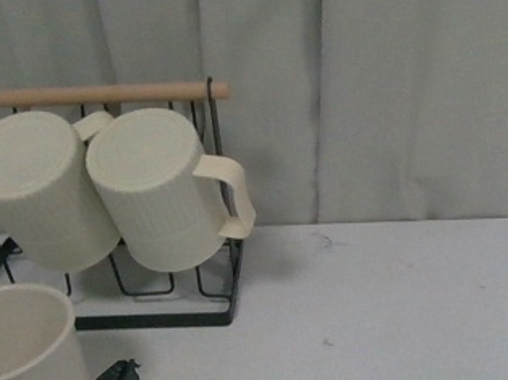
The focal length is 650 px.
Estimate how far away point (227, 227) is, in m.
0.47
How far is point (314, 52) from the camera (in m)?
0.53
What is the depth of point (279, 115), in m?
0.56
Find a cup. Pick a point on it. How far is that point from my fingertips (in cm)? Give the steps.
Where the fingertips would meet: at (373, 364), depth: about 10.0 cm
Cup: at (154, 178), depth: about 40.8 cm
Forward = object depth - fingertip depth = 40.8 - 10.0 = 30.8 cm
Right of the fingertips: about -11.4 cm
Down from the fingertips: about -4.9 cm
Straight-line distance = sqrt(forward^2 + right^2 + down^2) = sqrt(30.8^2 + (-11.4)^2 + (-4.9)^2) = 33.2 cm
